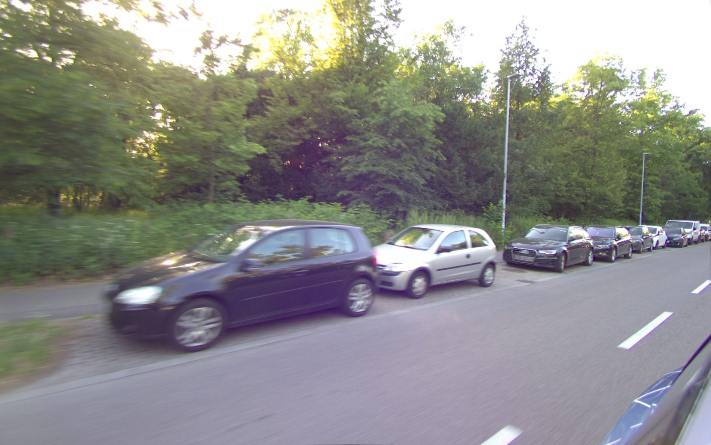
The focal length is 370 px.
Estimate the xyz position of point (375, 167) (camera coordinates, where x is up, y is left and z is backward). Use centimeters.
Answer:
(201, -102, -1523)

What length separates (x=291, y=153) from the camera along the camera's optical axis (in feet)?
72.9

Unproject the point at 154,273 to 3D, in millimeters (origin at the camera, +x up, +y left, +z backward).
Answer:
(-643, 2376, -4462)

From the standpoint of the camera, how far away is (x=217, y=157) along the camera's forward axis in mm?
11823

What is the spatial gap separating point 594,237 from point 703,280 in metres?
4.13

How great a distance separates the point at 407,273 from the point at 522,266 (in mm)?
6925

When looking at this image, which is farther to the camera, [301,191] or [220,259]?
[301,191]

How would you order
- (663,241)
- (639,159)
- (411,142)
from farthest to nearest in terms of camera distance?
1. (639,159)
2. (663,241)
3. (411,142)

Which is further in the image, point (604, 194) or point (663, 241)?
point (604, 194)

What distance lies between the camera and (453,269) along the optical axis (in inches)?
317

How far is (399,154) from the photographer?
55.1 ft

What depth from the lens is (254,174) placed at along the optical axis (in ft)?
68.8

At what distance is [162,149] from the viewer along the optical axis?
10.6m

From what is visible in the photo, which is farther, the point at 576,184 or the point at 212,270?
the point at 576,184

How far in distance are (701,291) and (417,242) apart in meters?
6.52

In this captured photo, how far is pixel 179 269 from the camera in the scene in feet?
14.7

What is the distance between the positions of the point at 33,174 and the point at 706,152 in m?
69.0

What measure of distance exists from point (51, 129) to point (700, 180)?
6833 centimetres

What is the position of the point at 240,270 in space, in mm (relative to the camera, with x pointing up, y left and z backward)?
(-632, 1393, -4631)

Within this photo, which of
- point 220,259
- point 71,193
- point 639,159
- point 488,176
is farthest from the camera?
point 639,159

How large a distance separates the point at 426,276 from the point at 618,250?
12635mm

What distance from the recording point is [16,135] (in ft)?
21.3

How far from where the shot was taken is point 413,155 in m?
18.2
